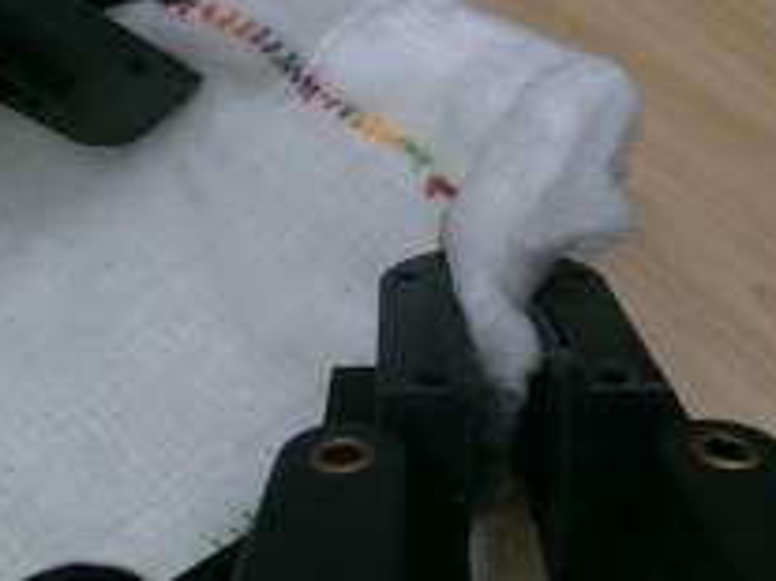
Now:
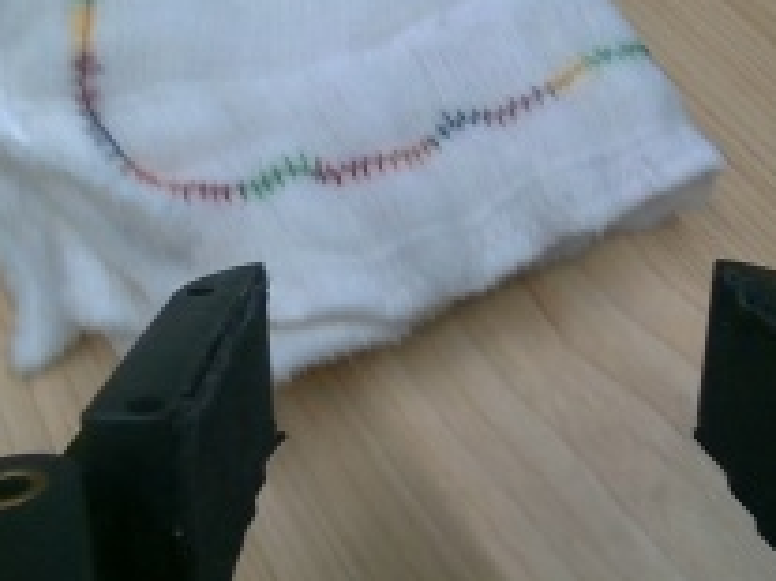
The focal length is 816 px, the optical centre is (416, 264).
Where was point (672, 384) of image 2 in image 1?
out of view
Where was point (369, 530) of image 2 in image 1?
out of view
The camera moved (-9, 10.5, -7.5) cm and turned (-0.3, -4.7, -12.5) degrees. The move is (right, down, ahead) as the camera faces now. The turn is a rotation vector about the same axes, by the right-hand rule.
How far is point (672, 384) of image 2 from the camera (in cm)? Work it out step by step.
Match in image 1: out of view, so can't triangulate
Estimated depth ≈ 16.1 cm
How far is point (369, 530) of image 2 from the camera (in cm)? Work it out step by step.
Match in image 1: out of view, so can't triangulate
Estimated depth ≈ 14.1 cm
